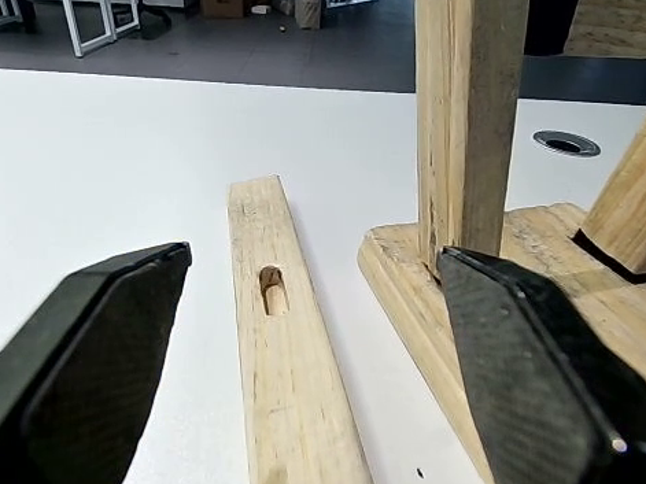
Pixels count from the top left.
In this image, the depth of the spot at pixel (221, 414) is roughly 6 inches.
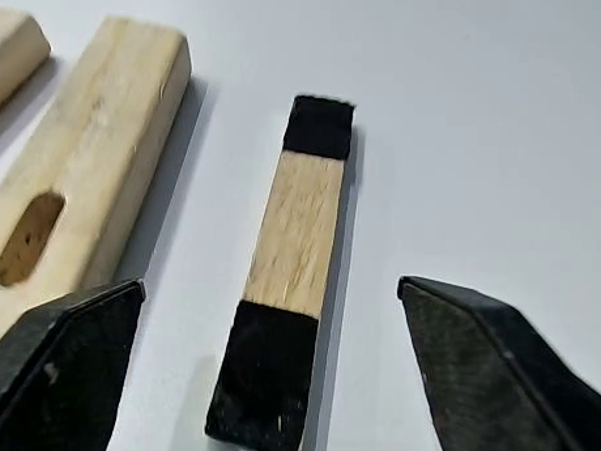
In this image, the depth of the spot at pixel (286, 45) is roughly 8 inches.
